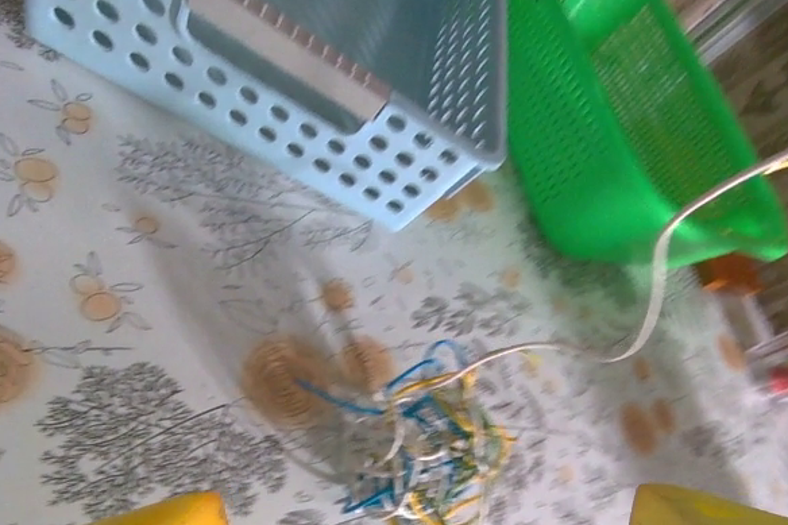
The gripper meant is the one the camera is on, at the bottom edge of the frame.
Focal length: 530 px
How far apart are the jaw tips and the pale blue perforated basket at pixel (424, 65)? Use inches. 14.3 in in a straight line.
